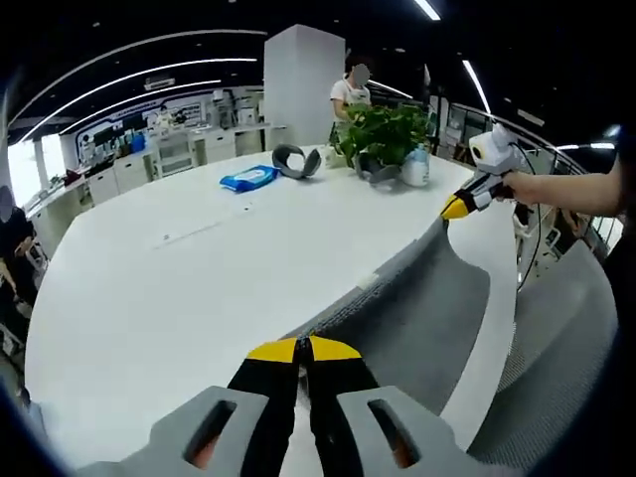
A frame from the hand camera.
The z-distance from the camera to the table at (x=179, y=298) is 257 mm.
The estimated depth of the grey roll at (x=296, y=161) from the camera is 849 mm.
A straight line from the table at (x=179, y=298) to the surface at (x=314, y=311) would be 197 mm long.
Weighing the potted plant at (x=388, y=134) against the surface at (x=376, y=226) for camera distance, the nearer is the surface at (x=376, y=226).
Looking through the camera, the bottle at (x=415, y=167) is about 626 mm away.
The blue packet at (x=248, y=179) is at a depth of 590 mm.
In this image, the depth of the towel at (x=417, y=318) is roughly 231 mm.
